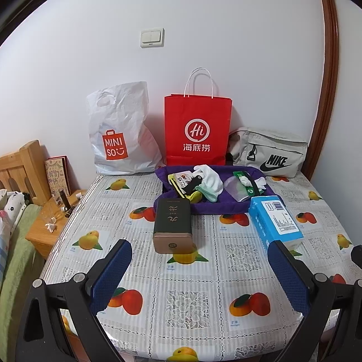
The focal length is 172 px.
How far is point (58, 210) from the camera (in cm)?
62.9
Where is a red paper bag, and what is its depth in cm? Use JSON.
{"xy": [197, 131], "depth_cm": 56.7}
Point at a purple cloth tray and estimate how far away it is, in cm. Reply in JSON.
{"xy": [207, 207], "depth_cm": 44.8}
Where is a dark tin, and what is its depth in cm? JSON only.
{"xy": [172, 226], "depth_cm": 34.5}
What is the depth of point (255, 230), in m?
0.435
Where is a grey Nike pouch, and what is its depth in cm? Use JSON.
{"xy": [269, 152], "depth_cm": 60.9}
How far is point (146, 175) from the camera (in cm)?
59.8
